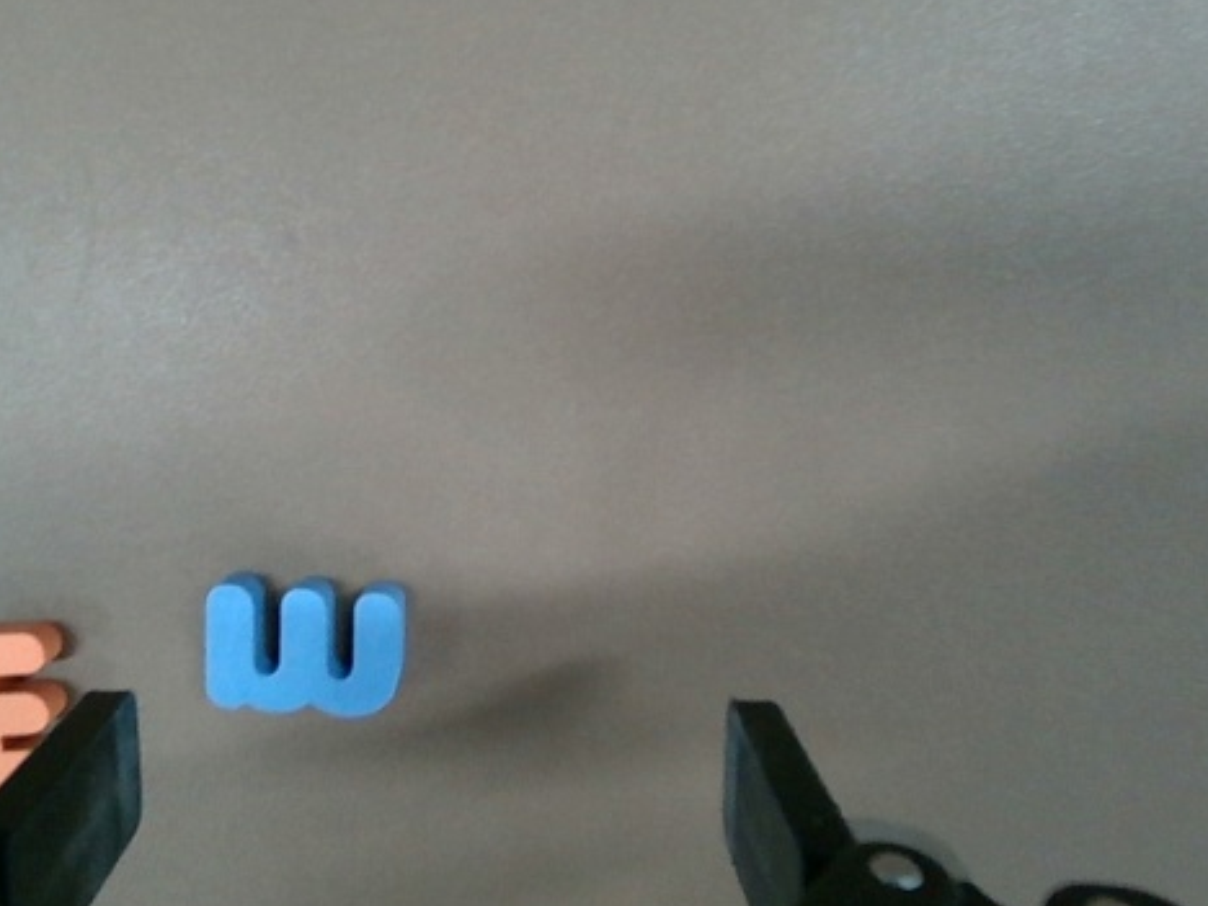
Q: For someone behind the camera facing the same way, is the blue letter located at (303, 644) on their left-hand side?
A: Yes
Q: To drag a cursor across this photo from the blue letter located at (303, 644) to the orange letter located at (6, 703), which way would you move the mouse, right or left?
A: Left
